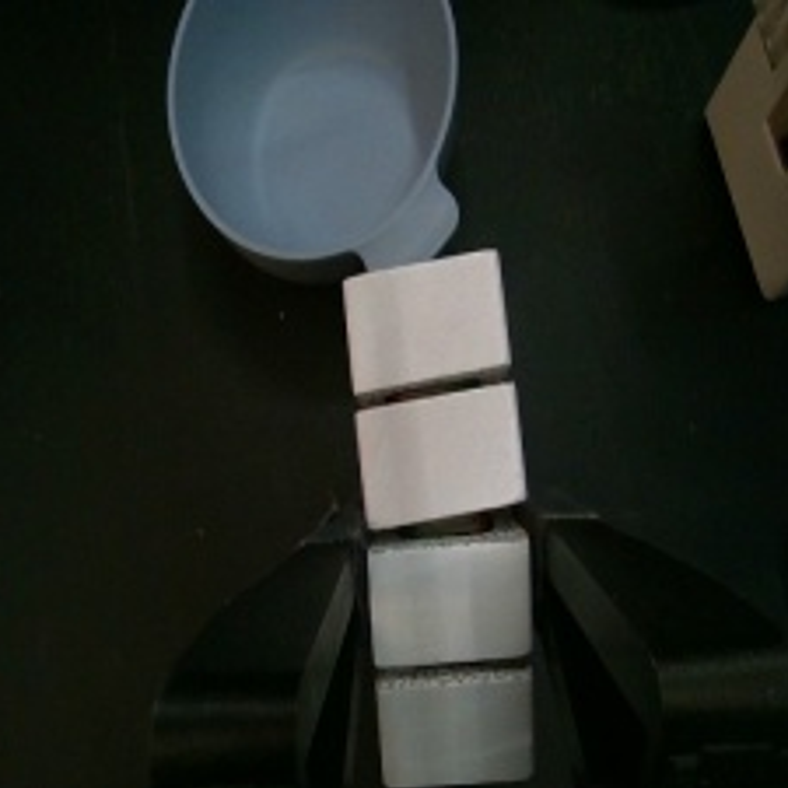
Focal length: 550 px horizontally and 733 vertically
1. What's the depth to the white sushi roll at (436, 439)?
0.113 m.
